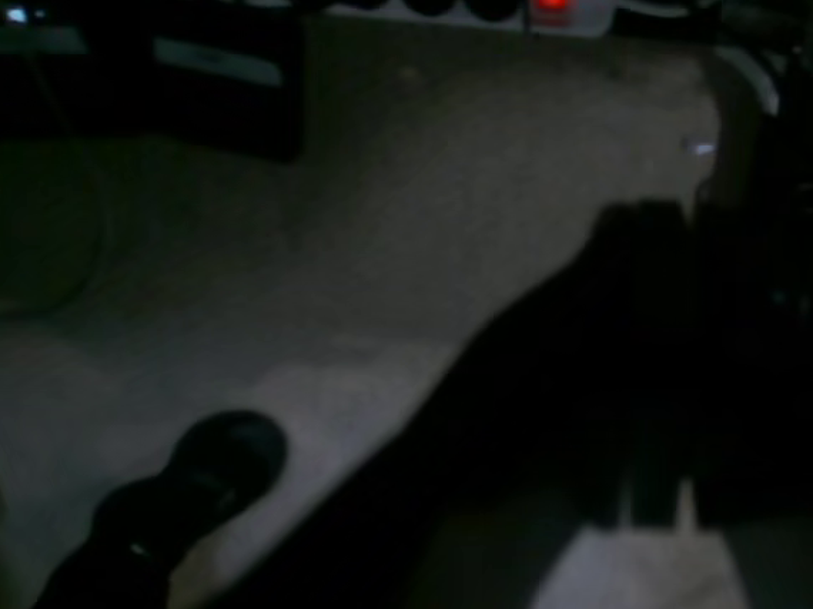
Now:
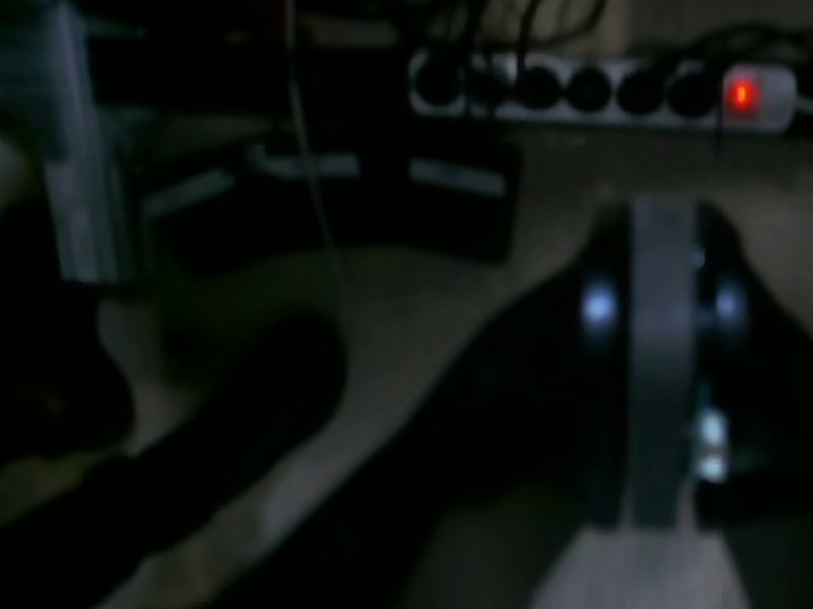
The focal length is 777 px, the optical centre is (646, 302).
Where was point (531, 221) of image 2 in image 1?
[324, 109]
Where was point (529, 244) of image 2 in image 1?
[326, 136]
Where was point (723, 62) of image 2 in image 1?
out of view
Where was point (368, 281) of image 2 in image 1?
[129, 172]
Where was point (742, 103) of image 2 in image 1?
[553, 5]
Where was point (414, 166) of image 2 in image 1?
[159, 45]
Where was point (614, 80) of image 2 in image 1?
out of view
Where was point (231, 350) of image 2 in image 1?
out of view
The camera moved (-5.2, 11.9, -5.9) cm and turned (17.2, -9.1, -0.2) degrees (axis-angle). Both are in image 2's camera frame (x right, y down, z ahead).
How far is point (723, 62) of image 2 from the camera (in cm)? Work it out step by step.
In image 1: out of view, so can't triangulate
Estimated depth ≈ 60.8 cm
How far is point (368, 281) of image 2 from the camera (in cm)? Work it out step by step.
In image 1: (129, 172)
Lens distortion: small
Without the rotation = (129, 172) rotated by (-17.2, 9.1, 0.2) degrees = (293, 407)
Parallax in y = 407 - 281 = 126 px
Pixels from centre = 407 - 302 = 105 px
Depth = (focal length × move down - pixels from centre × move ahead) / parallax = (777 × 11.9 - 105 × (-5.9)) / 126 = (9246.3 - (-619.5)) / 126 = 9865.8 / 126 = 78.3 cm
